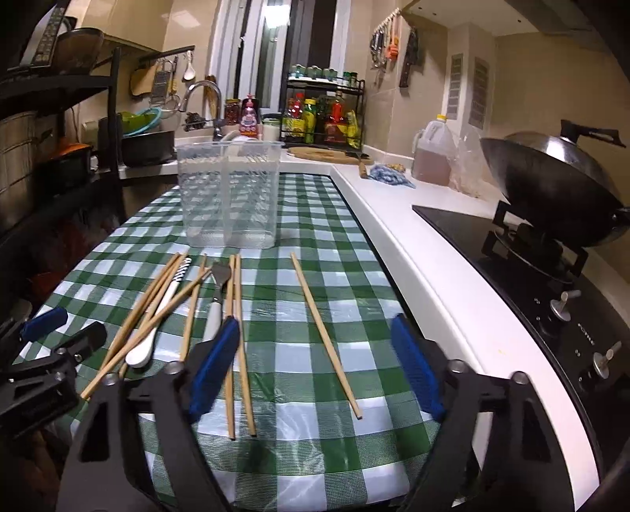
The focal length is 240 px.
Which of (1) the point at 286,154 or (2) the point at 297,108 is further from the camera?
(2) the point at 297,108

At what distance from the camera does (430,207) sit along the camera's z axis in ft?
1.517

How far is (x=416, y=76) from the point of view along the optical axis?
2.209 feet

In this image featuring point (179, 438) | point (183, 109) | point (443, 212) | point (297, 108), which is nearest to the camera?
point (179, 438)

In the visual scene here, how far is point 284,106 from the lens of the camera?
106.3cm

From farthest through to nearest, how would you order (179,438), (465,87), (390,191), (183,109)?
(183,109) > (465,87) > (390,191) > (179,438)

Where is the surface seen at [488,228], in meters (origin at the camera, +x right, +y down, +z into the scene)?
(0.344, -0.058, 0.387)

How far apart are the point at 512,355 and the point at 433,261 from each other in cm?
14.6

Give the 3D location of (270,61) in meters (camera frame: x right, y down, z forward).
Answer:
(-0.252, -1.131, 1.036)

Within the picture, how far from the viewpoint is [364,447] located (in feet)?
0.429

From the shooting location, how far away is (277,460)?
11.8 cm

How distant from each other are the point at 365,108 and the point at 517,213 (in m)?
0.995

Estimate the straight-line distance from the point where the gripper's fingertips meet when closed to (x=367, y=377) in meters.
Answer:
0.097

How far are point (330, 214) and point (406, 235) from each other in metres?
0.217

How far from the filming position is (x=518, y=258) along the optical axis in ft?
0.934

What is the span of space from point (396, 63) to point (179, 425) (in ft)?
3.480

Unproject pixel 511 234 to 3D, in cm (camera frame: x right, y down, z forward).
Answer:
(38.9, -4.5, 35.8)

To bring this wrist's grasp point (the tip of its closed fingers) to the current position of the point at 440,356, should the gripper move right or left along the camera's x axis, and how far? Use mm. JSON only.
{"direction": "right", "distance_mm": 47}

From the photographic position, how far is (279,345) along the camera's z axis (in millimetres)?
209

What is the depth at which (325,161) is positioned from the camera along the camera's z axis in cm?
79.0

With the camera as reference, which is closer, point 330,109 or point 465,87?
point 465,87

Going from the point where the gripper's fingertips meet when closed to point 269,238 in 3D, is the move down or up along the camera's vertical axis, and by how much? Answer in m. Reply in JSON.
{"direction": "up", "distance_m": 0.064}

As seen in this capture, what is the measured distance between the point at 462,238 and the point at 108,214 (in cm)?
112.4

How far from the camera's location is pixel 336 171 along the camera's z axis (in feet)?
2.182

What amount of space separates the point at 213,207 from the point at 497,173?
1.501 ft

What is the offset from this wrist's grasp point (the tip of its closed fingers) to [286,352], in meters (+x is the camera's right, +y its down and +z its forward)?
(-0.026, 0.048, 0.073)

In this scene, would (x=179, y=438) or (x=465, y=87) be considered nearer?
(x=179, y=438)
